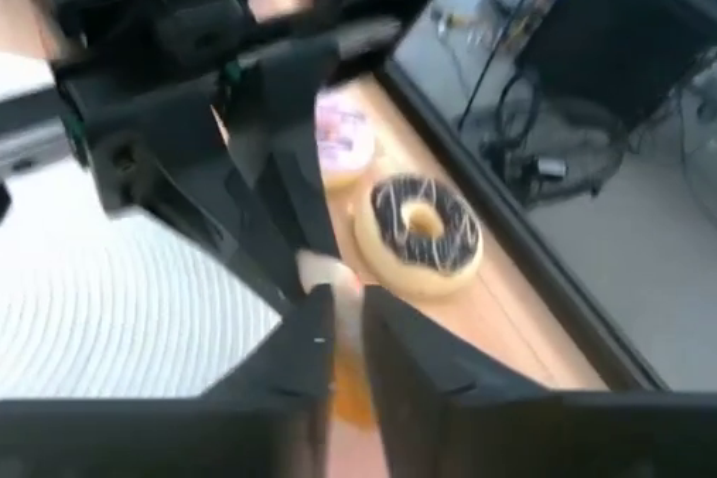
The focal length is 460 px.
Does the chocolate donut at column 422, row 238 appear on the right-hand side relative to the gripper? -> Yes.
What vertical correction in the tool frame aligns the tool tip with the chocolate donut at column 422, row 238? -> 44 mm down.
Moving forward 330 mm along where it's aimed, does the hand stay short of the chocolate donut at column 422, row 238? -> No.
